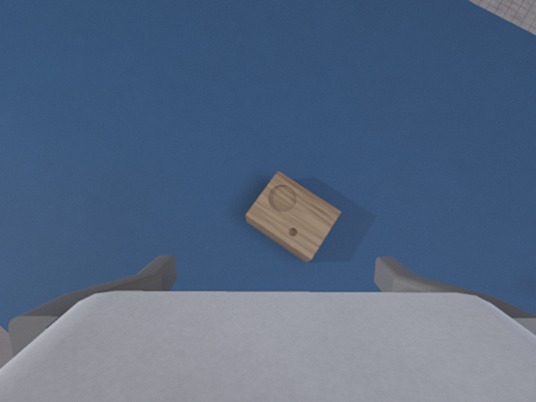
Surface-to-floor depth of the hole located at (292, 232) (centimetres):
0.4
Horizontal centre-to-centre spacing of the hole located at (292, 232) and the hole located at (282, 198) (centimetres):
3.1
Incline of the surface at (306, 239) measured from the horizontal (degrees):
0
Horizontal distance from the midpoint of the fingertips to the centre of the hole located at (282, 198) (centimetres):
7.2
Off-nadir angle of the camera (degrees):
17
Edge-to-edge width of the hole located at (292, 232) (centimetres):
0.7
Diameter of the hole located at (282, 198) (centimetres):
2.5
